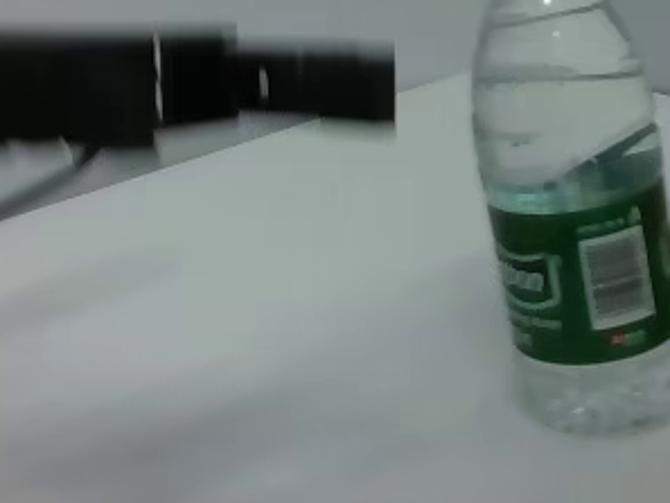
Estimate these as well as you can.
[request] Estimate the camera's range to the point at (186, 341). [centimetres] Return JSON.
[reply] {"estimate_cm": 61.2}
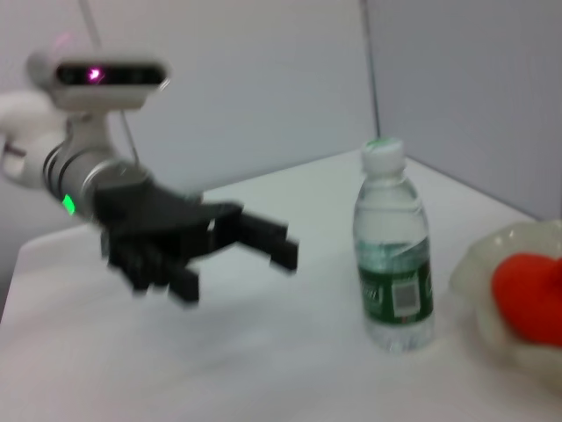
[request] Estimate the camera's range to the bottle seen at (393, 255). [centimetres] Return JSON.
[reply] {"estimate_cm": 40.8}
